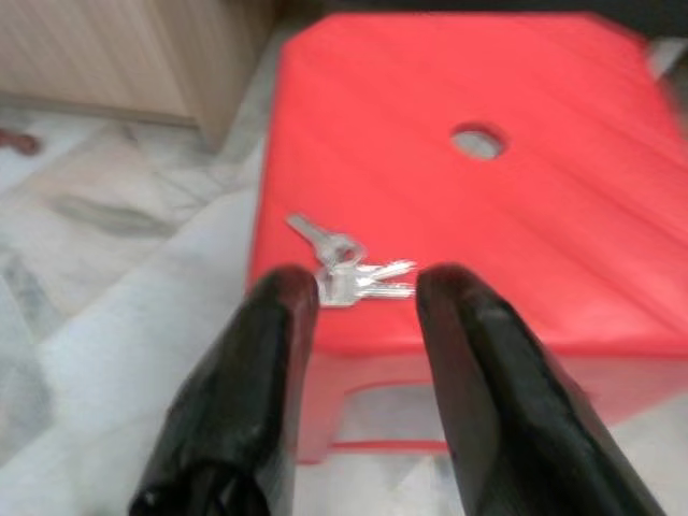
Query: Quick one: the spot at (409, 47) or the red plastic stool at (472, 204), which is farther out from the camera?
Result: The spot at (409, 47) is the more distant one.
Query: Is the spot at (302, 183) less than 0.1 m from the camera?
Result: No.
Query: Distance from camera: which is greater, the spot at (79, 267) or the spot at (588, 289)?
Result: That's the spot at (79, 267).
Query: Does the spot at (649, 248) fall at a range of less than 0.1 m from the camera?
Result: No.
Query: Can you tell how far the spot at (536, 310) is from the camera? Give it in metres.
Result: About 0.205 m from the camera.
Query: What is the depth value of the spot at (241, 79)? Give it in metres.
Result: 0.860 m.
